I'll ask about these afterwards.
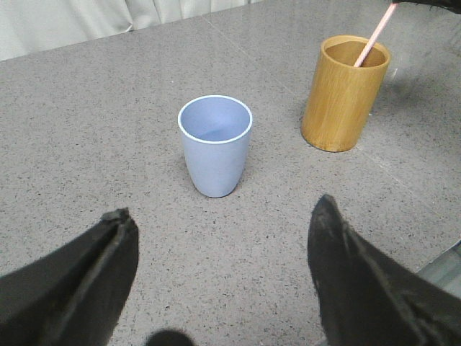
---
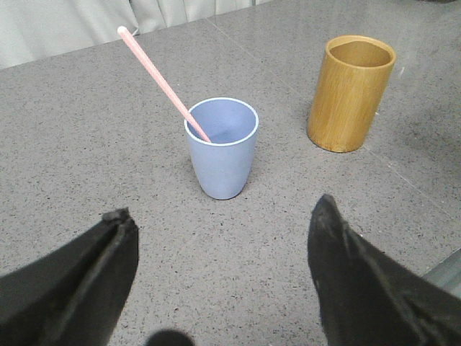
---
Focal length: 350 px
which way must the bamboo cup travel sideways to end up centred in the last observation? left
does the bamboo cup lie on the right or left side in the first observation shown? right
